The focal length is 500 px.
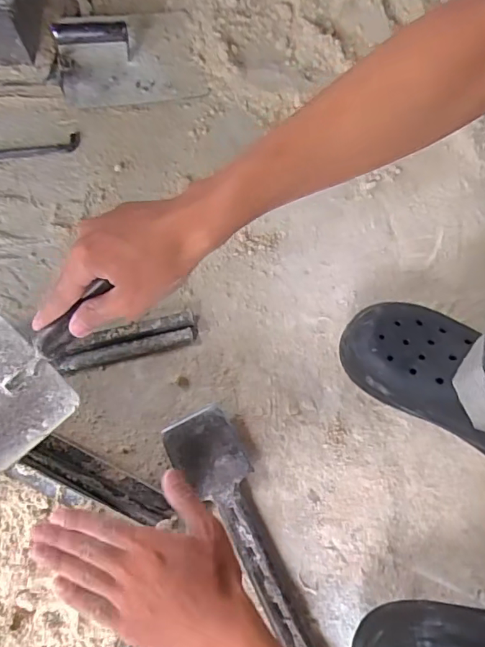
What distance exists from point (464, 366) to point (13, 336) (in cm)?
39.7

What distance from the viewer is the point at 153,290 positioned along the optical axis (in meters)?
0.350

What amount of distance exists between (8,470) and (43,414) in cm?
5.3

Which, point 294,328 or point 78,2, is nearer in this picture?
point 294,328

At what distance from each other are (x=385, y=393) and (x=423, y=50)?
1.092 feet

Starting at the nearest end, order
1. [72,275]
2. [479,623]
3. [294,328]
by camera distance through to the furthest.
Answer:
[72,275] < [479,623] < [294,328]

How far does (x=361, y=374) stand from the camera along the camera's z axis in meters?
0.543

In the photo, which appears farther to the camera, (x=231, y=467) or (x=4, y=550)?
(x=231, y=467)

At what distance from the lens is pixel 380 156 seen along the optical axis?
0.355 m

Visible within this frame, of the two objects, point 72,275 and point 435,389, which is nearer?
point 72,275

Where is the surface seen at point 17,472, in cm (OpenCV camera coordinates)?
(-19.2, 12.8, 41.9)

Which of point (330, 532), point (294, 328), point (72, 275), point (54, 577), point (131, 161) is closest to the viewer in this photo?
point (72, 275)

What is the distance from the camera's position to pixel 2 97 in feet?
2.349

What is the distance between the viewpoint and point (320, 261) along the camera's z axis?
0.646 meters

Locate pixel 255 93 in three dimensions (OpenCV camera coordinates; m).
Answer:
(0.018, -0.331, 0.730)

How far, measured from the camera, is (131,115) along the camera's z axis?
72.0cm

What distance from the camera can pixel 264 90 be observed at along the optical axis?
730mm

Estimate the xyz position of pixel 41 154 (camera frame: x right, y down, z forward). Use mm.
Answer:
(-281, -235, 699)

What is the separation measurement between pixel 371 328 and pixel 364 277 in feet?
0.417

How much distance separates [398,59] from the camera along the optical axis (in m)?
0.317

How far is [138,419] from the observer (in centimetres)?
57.1

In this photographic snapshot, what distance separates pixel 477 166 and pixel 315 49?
30.3cm

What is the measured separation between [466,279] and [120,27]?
56.2 centimetres
